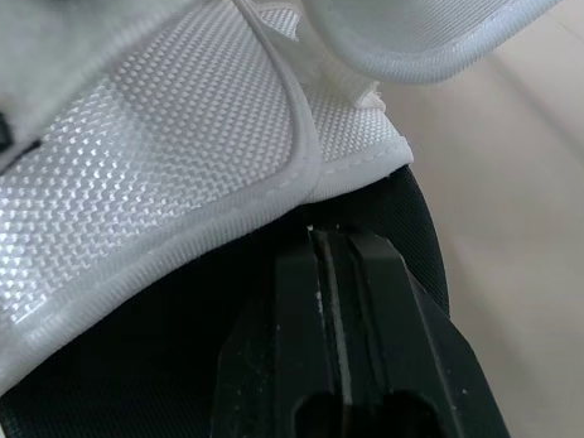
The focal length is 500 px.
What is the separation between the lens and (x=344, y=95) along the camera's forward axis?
10.6 cm

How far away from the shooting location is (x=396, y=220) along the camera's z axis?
0.107 metres

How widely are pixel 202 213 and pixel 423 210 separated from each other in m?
0.059

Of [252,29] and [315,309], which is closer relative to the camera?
[315,309]

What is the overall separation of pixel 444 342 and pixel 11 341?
0.061 m

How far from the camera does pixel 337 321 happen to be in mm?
64

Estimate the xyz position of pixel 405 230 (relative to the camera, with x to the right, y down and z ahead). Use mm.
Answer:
(24, 2, 107)

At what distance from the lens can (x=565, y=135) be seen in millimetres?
203

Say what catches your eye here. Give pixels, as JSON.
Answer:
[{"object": "black sole", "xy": [193, 359]}]

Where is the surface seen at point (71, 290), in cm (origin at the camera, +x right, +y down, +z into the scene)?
(-3.4, 1.1, 7.6)

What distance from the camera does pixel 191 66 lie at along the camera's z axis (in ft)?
0.288

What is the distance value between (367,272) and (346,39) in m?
0.049

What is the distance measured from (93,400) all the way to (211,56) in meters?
0.062

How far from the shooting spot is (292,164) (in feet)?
0.279

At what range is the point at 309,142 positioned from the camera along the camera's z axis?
0.091 metres

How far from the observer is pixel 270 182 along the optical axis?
0.265ft
